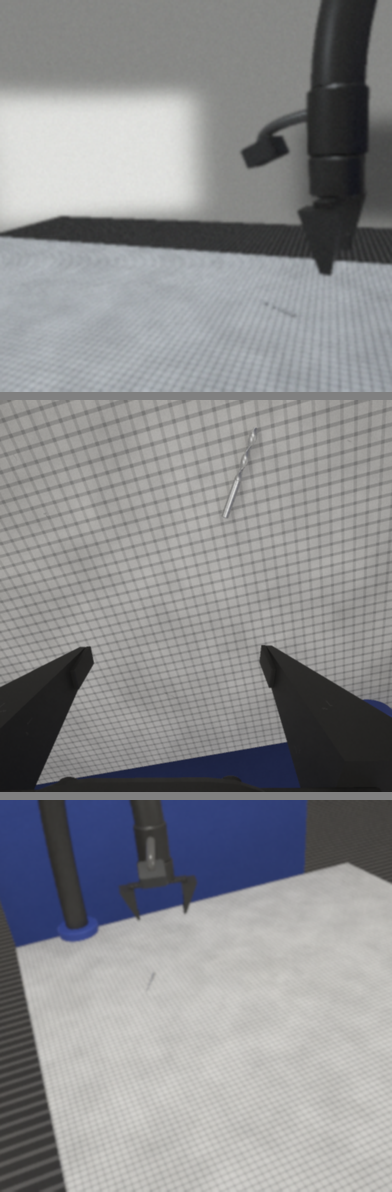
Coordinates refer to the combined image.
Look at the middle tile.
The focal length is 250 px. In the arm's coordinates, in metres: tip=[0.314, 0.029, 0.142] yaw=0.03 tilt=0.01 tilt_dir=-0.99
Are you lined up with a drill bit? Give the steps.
Drill bit: at (239, 474)
Where the gripper would land: (183, 586)
Error right in the image: about 0.041 m
Error up in the image: about 0.084 m
Image right, in the arm's axes = (cos(yaw), sin(yaw)) = (cos(0.03), sin(0.03)) = (1.000, 0.030)
Image up, in the arm's axes = (-sin(yaw), cos(yaw)) = (-0.030, 1.000)
Move = error right * image right + error up * image up = 0.041 * (1.000, 0.030) + 0.084 * (-0.030, 1.000) = (0.038, 0.085) m
Goal = tip + move = (0.314, 0.029) + (0.038, 0.085) = (0.352, 0.114) m
Length of the move = sqrt(0.038^2 + 0.085^2) = 0.093 m
Lined up (within 0.02 m)? 0.093 >= 0.02, so no
